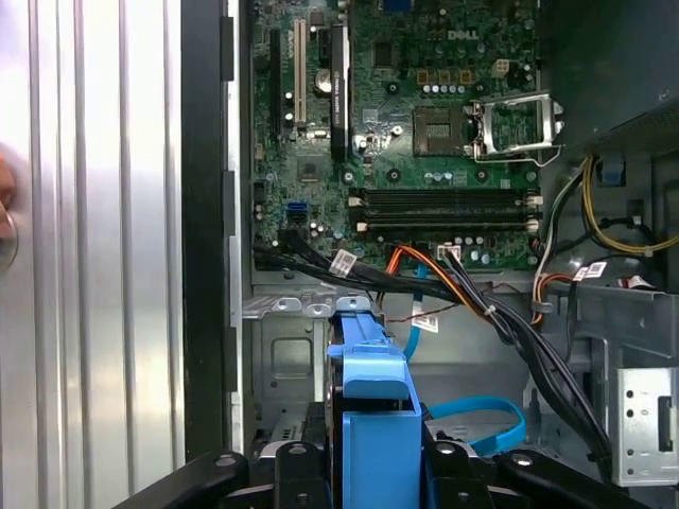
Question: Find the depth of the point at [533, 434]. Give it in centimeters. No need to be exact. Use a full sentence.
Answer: The point at [533, 434] lies at roughly 37 centimeters from the camera.

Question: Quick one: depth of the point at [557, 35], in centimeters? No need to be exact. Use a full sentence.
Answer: The distance between the lens and the point at [557, 35] is 34 centimeters.

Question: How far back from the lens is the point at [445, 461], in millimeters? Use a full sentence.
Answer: The range from the camera to the point at [445, 461] is 108 millimeters.

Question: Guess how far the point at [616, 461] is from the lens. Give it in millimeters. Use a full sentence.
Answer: In camera coordinates, the point at [616, 461] has a depth of 215 millimeters.

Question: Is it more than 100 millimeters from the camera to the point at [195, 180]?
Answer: yes

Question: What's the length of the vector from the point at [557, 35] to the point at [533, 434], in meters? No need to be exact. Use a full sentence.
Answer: The point at [557, 35] and the point at [533, 434] sit about 0.34 meters from each other.

